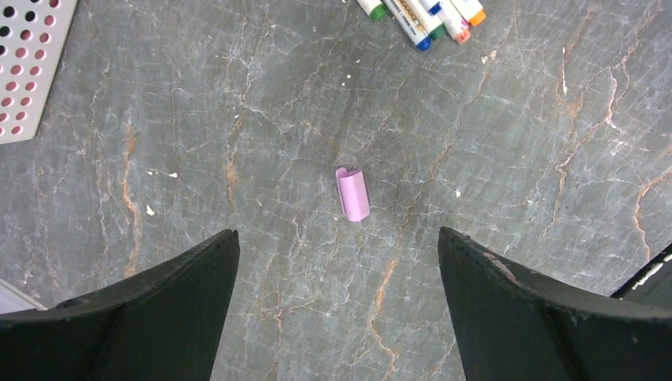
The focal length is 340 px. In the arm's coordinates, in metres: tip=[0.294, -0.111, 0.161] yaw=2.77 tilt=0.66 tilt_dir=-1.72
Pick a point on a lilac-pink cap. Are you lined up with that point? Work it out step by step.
Lilac-pink cap: at (349, 178)
Where the gripper would land if lowered vertically: (368, 172)
Error right in the picture ≈ -0.013 m
Error up in the picture ≈ -0.002 m
Picture right, in the arm's axes = (cos(yaw), sin(yaw)) = (cos(2.77), sin(2.77)) = (-0.932, 0.363)
Picture up, in the arm's axes = (-sin(yaw), cos(yaw)) = (-0.363, -0.932)
Move = error right × picture right + error up × picture up = -0.013 × (-0.932, 0.363) + (-0.002) × (-0.363, -0.932) = (0.013, -0.003) m
Target = tip + move = (0.294, -0.111) + (0.013, -0.003) = (0.307, -0.114) m
Distance to move = √(0.013² + (-0.003)²) = 0.013 m
Lined up (within 0.02 m)? 0.013 < 0.02, so yes
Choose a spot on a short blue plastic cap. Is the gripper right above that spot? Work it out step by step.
Short blue plastic cap: at (423, 45)
Where the gripper would land if lowered vertically: (368, 172)
Error right in the picture ≈ 0.041 m
Error up in the picture ≈ 0.099 m
Picture right, in the arm's axes = (cos(yaw), sin(yaw)) = (cos(2.77), sin(2.77)) = (-0.932, 0.363)
Picture up, in the arm's axes = (-sin(yaw), cos(yaw)) = (-0.363, -0.932)
Move = error right × picture right + error up × picture up = 0.041 × (-0.932, 0.363) + 0.099 × (-0.363, -0.932) = (-0.074, -0.077) m
Target = tip + move = (0.294, -0.111) + (-0.074, -0.077) = (0.220, -0.188) m
Distance to move = √((-0.074)² + (-0.077)²) = 0.107 m
Lined up (within 0.02 m)? 0.107 ≥ 0.02, so no
